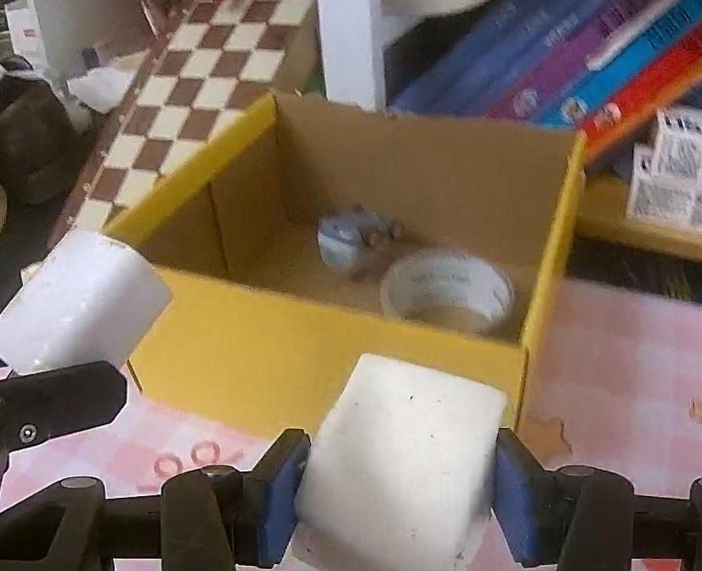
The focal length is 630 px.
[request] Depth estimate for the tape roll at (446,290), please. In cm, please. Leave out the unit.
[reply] 42
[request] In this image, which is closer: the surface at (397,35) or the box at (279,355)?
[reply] box at (279,355)
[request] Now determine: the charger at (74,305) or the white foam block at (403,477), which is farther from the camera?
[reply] charger
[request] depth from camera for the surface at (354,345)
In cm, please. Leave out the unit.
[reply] 28
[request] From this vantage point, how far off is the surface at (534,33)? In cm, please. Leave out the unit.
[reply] 45
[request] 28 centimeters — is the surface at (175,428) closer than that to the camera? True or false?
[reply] False
